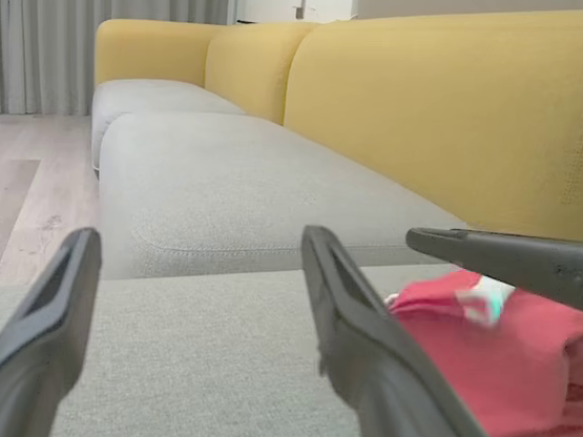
### Distance from camera: which is greater, the surface at 232,210 or the yellow sofa @ 470,105?
yellow sofa @ 470,105

### Distance from camera to the surface at 141,87 minus distance to the surface at 140,143: what is it, in cm?
105.7

### in the picture how much farther away the surface at 296,287 is than the surface at 270,382
[cm]
15.9

### Tell me how far into the scene the surface at 409,398 sits, measured from the camera. [cm]
7.1

### Tell me the distance between the yellow sofa @ 470,105 and the surface at 141,87. [cm]
162.0

### I want to know how far the surface at 204,415 is from the camera. [cm]
29.3

